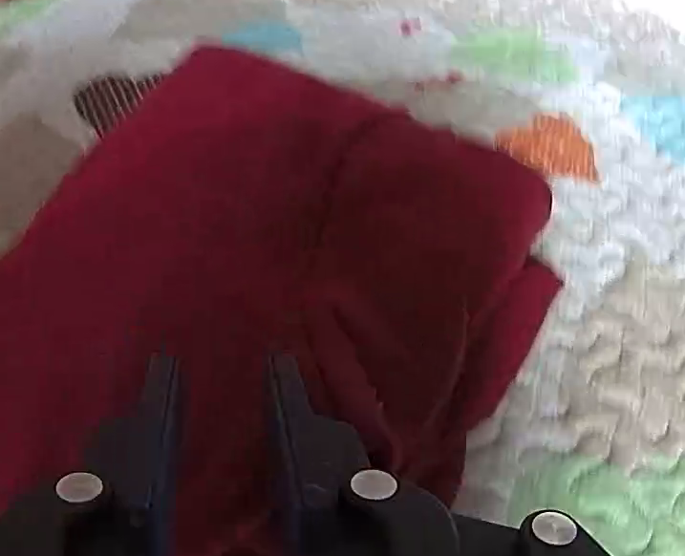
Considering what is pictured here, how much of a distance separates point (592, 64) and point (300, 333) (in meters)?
0.322

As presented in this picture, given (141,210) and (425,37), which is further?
(425,37)

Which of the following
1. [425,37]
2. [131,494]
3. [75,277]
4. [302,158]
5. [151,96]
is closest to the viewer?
[131,494]

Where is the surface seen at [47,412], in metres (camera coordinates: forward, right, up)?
(0.153, -0.083, -0.041)

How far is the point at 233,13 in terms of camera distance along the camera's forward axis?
41.4cm

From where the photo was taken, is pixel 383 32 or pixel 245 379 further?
pixel 383 32

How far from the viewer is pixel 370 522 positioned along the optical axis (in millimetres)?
79

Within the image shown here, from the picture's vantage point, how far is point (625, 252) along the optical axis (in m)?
0.271

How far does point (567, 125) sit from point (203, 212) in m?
0.231

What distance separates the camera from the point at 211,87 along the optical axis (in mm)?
262

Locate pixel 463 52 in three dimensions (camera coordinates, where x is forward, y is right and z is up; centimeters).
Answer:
(38.2, 8.9, 15.1)

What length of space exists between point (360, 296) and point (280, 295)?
25 millimetres

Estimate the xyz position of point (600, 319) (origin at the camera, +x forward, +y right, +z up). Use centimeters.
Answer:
(24.7, 11.7, -2.0)

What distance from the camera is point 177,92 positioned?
0.260 meters

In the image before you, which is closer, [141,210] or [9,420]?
[9,420]

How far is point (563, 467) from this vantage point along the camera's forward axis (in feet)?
0.677

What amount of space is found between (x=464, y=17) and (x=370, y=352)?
339 millimetres

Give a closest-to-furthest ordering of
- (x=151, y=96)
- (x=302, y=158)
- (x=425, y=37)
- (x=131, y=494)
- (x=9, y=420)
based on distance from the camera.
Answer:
1. (x=131, y=494)
2. (x=9, y=420)
3. (x=302, y=158)
4. (x=151, y=96)
5. (x=425, y=37)

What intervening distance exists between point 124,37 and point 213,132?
228mm

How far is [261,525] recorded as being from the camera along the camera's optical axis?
0.142 meters

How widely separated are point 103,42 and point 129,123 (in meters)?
0.204

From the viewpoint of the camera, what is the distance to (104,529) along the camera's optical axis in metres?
0.073

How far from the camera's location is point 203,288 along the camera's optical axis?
187mm
